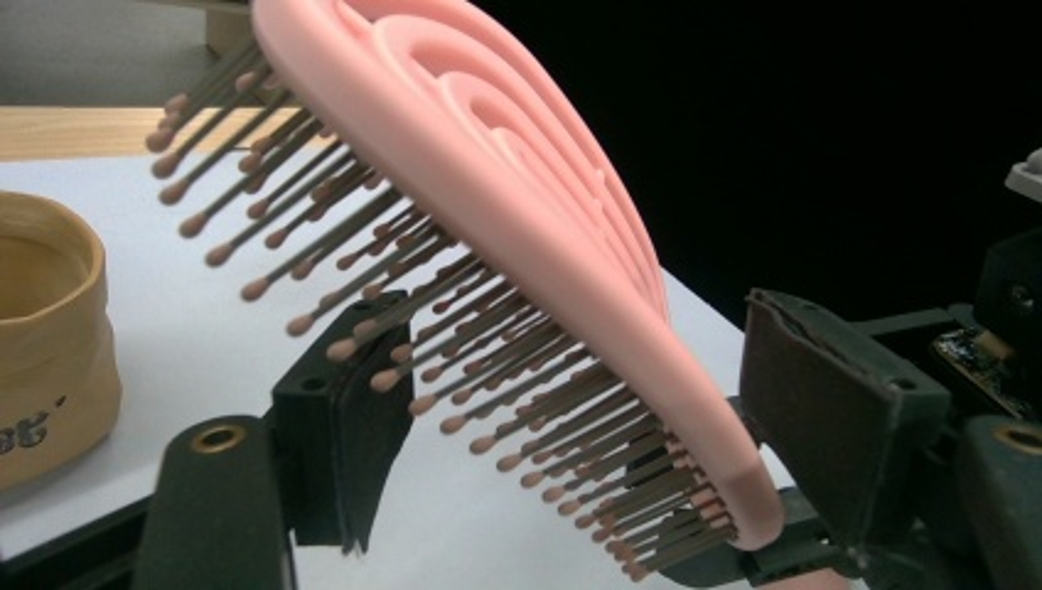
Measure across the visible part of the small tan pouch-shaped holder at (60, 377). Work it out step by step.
True span ≈ 8.8 cm
Edges: (61, 205), (61, 463)
Span in pixels = 463 - 205 = 258 px
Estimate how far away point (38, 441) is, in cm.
16.8
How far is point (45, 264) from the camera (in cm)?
18.3
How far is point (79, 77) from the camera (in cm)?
140.3
